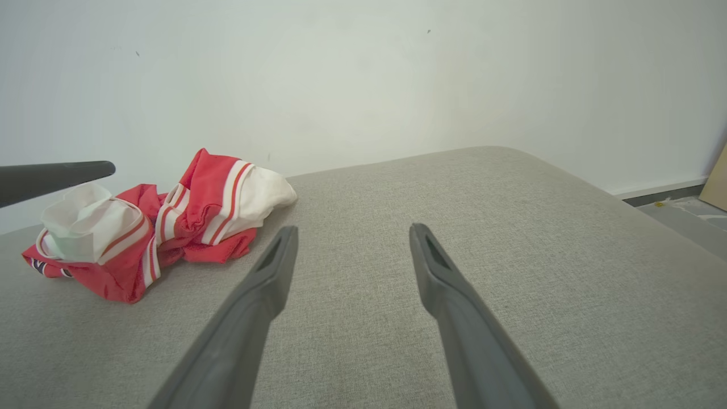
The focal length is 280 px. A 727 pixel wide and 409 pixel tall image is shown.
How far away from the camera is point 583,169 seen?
736 millimetres

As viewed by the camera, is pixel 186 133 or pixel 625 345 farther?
pixel 186 133

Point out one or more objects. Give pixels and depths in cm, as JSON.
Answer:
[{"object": "garment", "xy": [210, 193], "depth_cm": 27.2}]

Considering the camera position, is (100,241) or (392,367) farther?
(100,241)

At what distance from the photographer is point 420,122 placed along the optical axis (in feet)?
2.100

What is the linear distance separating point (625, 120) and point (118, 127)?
1.205 m

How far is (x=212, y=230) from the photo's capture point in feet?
0.891

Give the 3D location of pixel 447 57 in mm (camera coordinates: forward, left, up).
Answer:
(580, -175, 358)

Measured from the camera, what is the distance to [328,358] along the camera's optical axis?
0.199m

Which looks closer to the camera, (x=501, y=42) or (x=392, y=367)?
(x=392, y=367)

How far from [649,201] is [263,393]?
1.115 meters

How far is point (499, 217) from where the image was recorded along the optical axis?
304 mm

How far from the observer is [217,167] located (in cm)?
29.7

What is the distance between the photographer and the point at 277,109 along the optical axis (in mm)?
600

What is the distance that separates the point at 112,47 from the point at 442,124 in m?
0.697

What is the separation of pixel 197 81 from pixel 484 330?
0.696 m

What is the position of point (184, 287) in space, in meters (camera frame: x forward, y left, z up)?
(0.263, 0.174, -0.059)

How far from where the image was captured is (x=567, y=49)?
589 mm
